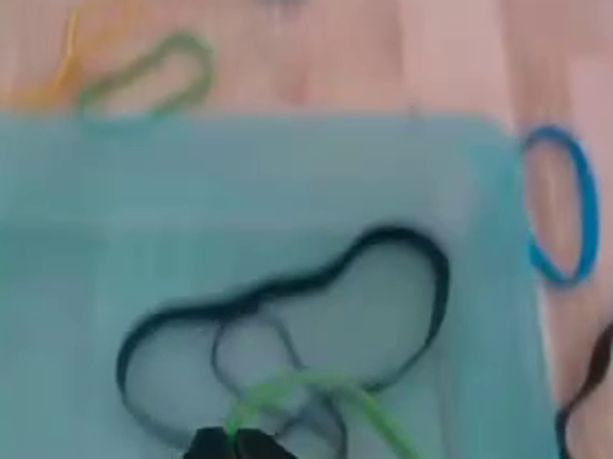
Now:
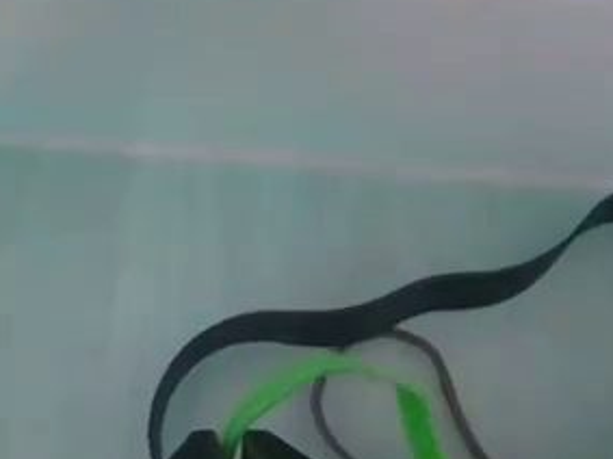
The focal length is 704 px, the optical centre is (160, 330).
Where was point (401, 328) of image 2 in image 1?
[259, 309]
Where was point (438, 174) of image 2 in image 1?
[277, 223]
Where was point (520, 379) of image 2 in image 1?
[327, 333]
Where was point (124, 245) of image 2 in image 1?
[98, 277]
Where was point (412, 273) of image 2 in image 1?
[264, 280]
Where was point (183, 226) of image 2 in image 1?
[131, 263]
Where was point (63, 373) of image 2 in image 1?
[67, 352]
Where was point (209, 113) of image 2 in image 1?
[143, 198]
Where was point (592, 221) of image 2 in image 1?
[362, 242]
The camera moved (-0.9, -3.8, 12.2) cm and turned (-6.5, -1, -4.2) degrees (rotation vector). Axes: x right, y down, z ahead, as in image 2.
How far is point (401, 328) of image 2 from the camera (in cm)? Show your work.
Match in image 1: (259, 309)
Lens distortion: small
Corrected for the turn = (259, 309) rotated by (6.5, 1, 4.2) degrees = (277, 236)
Shift in x = 277 - 401 = -124 px
Pixels from centre = 277 - 160 = 117 px
Depth = (focal length × move right - pixels from centre × move ahead) / shift = (704 × (-0.9) - 117 × 12.2) / (-124) = (-633.6 - 1427.4) / (-124) = -2061 / (-124) = 16.6 cm
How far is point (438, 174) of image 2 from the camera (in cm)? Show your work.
Match in image 1: (277, 223)
Lens distortion: small
Corrected for the turn = (277, 223) rotated by (6.5, 1, 4.2) degrees = (303, 149)
Shift in x = 303 - 438 = -135 px
Pixels from centre = 303 - 160 = 143 px
Depth = (focal length × move right - pixels from centre × move ahead) / shift = (704 × (-0.9) - 143 × 12.2) / (-135) = (-633.6 - 1744.6) / (-135) = -2378.2 / (-135) = 17.6 cm
